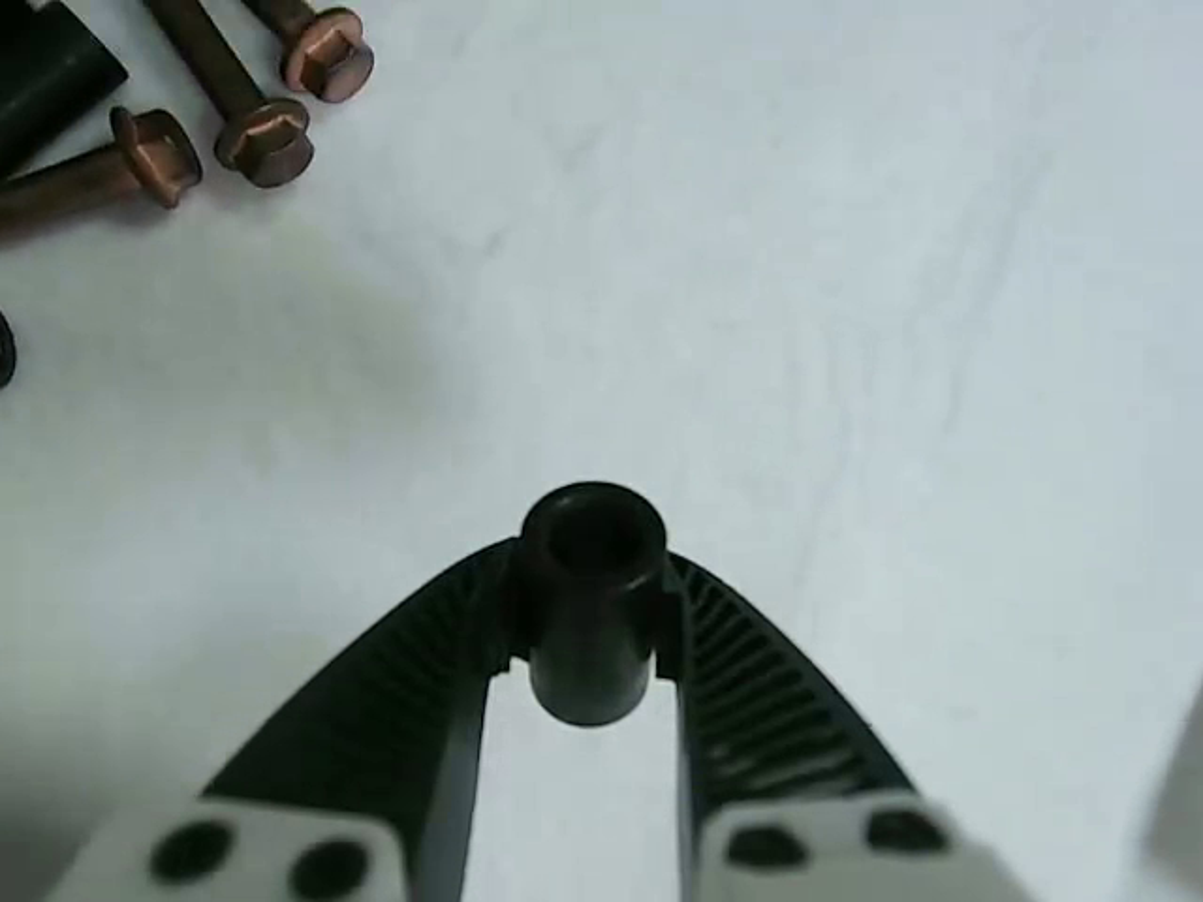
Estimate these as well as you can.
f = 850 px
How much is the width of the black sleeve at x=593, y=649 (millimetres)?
20 millimetres
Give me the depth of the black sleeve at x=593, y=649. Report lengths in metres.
0.119 metres
